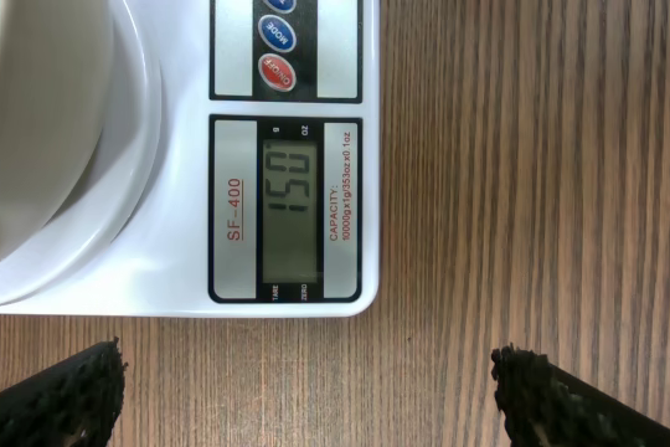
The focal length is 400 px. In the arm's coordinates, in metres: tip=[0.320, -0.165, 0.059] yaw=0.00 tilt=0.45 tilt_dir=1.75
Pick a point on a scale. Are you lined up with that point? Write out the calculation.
Scale: pixel (215, 222)
Going straight down, the gripper lands at: (330, 314)
Gap right in the picture ≈ -0.042 m
Gap up in the picture ≈ 0.034 m
Picture right, in the arm's axes = (cos(yaw), sin(yaw)) = (cos(0.00), sin(0.00)) = (1.000, 0.000)
Picture up, in the arm's axes = (-sin(yaw), cos(yaw)) = (0.000, 1.000)
Move = gap right * picture right + gap up * picture up = -0.042 * (1.000, 0.000) + 0.034 * (0.000, 1.000) = (-0.042, 0.034) m
Goal = tip + move = (0.320, -0.165) + (-0.042, 0.034) = (0.278, -0.131) m
Distance to move = sqrt((-0.042)^2 + 0.034^2) = 0.054 m
Lined up (within 0.02 m)? 0.054 >= 0.02, so no
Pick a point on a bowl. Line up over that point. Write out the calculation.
Bowl: pixel (11, 165)
Going straight down, the gripper lands at: (330, 314)
Gap right in the picture ≈ -0.059 m
Gap up in the picture ≈ 0.045 m
Picture right, in the arm's axes = (cos(yaw), sin(yaw)) = (cos(0.00), sin(0.00)) = (1.000, 0.000)
Picture up, in the arm's axes = (-sin(yaw), cos(yaw)) = (0.000, 1.000)
Move = gap right * picture right + gap up * picture up = -0.059 * (1.000, 0.000) + 0.045 * (0.000, 1.000) = (-0.059, 0.045) m
Goal = tip + move = (0.320, -0.165) + (-0.059, 0.045) = (0.261, -0.120) m
Distance to move = sqrt((-0.059)^2 + 0.045^2) = 0.074 m
Already lined up (within 0.02 m)? 0.074 >= 0.02, so no
